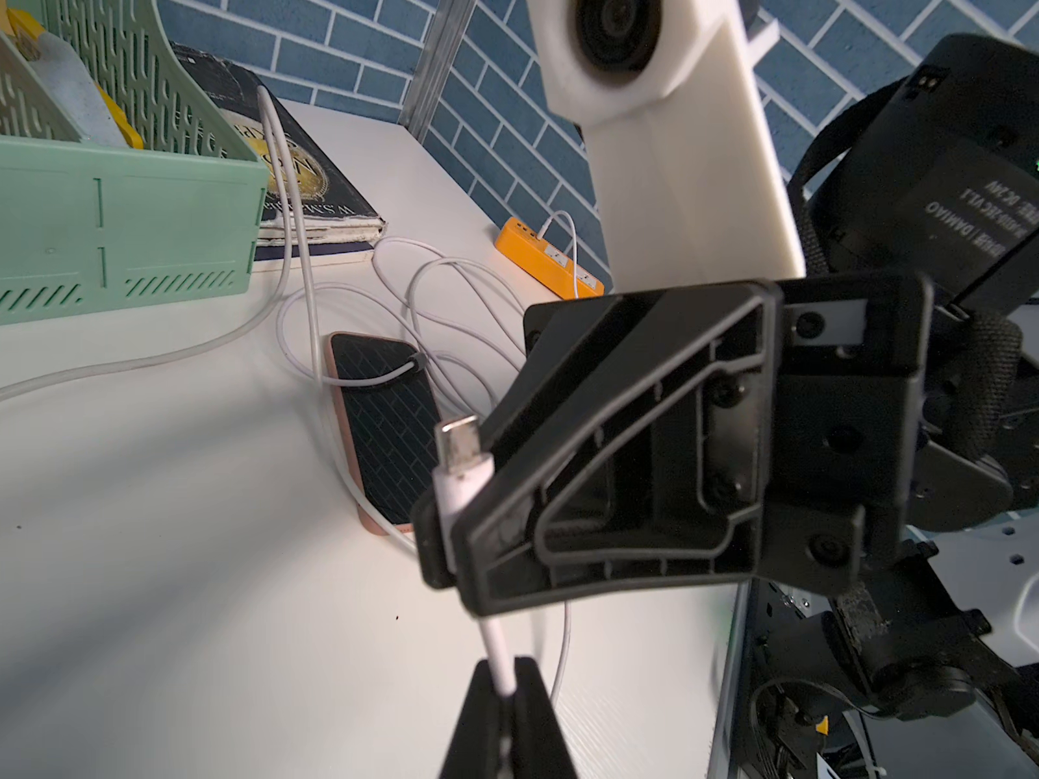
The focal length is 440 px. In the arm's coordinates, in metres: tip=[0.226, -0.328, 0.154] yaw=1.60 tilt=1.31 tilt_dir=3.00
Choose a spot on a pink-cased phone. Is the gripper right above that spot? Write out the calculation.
Pink-cased phone: at (389, 433)
Where the gripper would land: (325, 767)
Gap right in the image ≈ -0.010 m, ignoring height (the point only appears right of the landing spot because of the viewpoint)
Gap up in the image ≈ 0.157 m
Image right, in the arm's axes = (cos(yaw), sin(yaw)) = (cos(1.60), sin(1.60)) = (-0.029, 1.000)
Image up, in the arm's axes = (-sin(yaw), cos(yaw)) = (-1.000, -0.029)
Move = gap right · image right + gap up · image up = -0.010 · (-0.029, 1.000) + 0.157 · (-1.000, -0.029) = (-0.157, -0.015) m
Target = tip + move = (0.226, -0.328) + (-0.157, -0.015) = (0.069, -0.343) m
Length of the move = √((-0.157)² + (-0.015)²) = 0.158 m
Lined up (within 0.02 m)? 0.158 ≥ 0.02, so no
